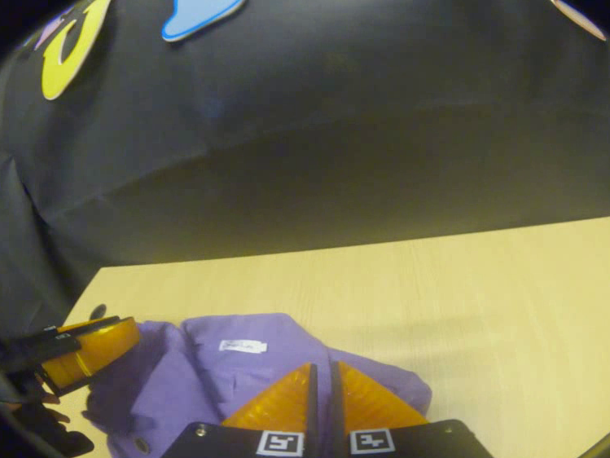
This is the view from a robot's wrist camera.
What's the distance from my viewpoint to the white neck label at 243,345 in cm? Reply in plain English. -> About 25 cm.
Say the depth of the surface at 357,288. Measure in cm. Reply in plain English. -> 29 cm or so.
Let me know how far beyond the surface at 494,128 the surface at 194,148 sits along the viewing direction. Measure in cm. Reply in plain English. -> Looks like 8 cm.
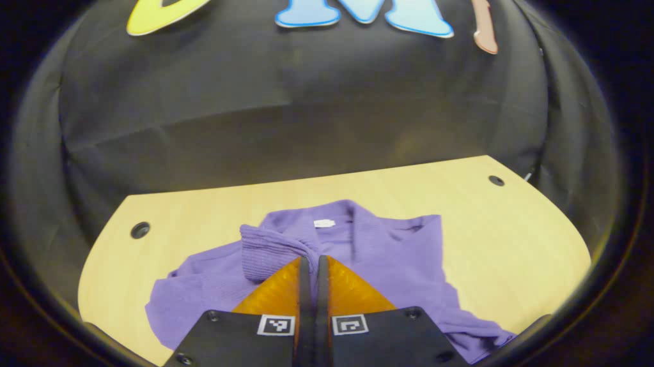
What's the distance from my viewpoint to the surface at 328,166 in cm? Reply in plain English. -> About 47 cm.
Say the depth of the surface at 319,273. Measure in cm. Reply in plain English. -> 12 cm or so.
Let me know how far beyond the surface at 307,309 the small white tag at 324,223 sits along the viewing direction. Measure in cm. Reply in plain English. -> Looks like 25 cm.
